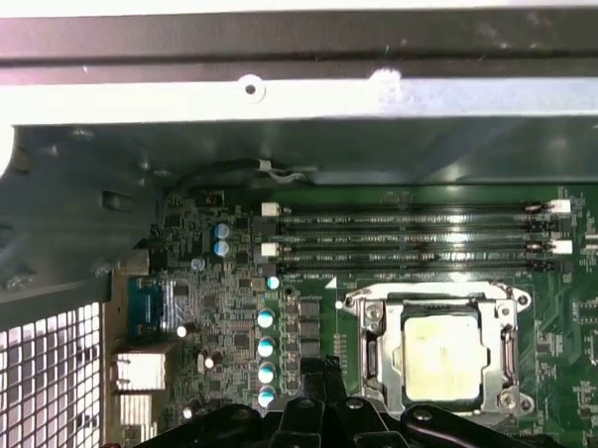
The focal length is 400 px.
<question>Tell me the distance from the camera to pixel (352, 409).</question>
<answer>107 millimetres</answer>
<question>Estimate how far from the lens pixel (203, 216) is.</question>
<answer>215 millimetres</answer>
<question>Checking: how far is pixel (54, 362) from my camera right now?</question>
<answer>143 millimetres</answer>
<question>Give the depth of pixel (531, 435) relative to the camera.</question>
<answer>208 millimetres</answer>
<question>which one is more distant pixel (6, 389) or pixel (318, 67)</question>
<answer>pixel (6, 389)</answer>
<question>How far into the scene is pixel (404, 434), counting from the camera?</question>
<answer>105 millimetres</answer>
